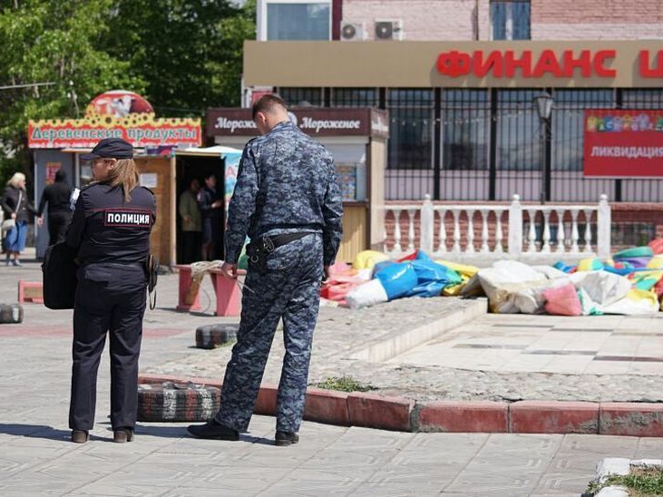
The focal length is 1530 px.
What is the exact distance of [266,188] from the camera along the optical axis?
8320 mm

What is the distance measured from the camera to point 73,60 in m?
41.4

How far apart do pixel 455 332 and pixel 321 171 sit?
759 centimetres

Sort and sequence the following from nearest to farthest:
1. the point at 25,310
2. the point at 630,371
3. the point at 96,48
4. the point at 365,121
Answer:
the point at 630,371 → the point at 25,310 → the point at 365,121 → the point at 96,48

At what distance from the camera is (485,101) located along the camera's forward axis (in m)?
33.7

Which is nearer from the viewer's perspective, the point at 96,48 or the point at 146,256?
the point at 146,256

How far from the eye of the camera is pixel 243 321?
333 inches

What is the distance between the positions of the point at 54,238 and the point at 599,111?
14.4m

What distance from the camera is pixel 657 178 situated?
3298 centimetres

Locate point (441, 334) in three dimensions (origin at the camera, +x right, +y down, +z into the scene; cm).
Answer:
(111, 86, 1538)

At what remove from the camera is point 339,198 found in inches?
334

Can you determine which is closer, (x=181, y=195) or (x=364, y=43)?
(x=181, y=195)

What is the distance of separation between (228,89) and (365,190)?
30.6 m

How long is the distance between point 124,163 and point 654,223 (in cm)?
2501

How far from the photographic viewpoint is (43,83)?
3959cm

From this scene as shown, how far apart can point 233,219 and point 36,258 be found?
22.5m

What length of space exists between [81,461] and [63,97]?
33.9m

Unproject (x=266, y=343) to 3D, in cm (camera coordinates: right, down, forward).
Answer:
(-36, 52, 844)

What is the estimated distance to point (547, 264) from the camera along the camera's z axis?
26441mm

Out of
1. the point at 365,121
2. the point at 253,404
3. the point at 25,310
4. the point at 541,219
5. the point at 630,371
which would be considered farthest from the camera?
the point at 541,219

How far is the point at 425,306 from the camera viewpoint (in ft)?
56.3

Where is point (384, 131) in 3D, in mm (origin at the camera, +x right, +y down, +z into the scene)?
(920, -2038, 26688)

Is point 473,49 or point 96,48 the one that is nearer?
point 473,49
